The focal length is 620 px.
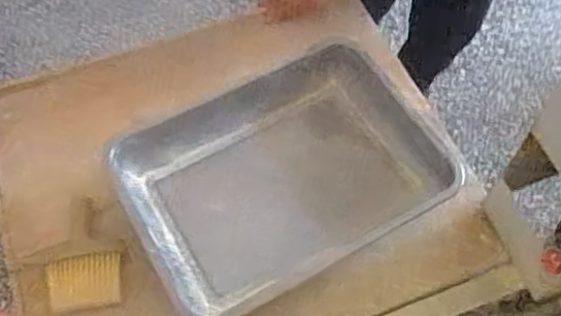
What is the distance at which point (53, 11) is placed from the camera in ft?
6.108

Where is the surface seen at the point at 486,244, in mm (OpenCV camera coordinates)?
(261, 110, 782)

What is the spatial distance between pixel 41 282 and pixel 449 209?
0.516m

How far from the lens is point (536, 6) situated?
180.4 centimetres

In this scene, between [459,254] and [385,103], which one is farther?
[385,103]

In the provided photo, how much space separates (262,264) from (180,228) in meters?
0.118

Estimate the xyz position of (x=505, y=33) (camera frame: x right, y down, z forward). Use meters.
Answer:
(0.646, -0.355, 1.780)

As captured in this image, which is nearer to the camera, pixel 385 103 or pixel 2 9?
pixel 385 103

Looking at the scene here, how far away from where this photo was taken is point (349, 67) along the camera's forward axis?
0.872 m

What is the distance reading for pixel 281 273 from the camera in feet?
2.564

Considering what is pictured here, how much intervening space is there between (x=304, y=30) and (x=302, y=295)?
0.444 m

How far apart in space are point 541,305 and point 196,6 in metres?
1.389

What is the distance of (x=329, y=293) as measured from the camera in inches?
29.49

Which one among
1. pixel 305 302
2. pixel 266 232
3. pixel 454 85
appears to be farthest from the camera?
pixel 454 85

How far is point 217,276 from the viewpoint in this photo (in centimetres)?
77.0

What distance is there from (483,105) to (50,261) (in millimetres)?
1293

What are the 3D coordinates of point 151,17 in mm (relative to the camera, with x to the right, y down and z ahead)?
(-389, -423, 1873)

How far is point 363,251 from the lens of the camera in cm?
76.9

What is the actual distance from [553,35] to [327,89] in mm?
1156

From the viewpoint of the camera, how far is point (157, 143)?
85.6 cm

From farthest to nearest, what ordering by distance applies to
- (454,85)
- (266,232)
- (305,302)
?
(454,85) → (266,232) → (305,302)

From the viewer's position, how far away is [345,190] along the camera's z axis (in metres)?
0.849
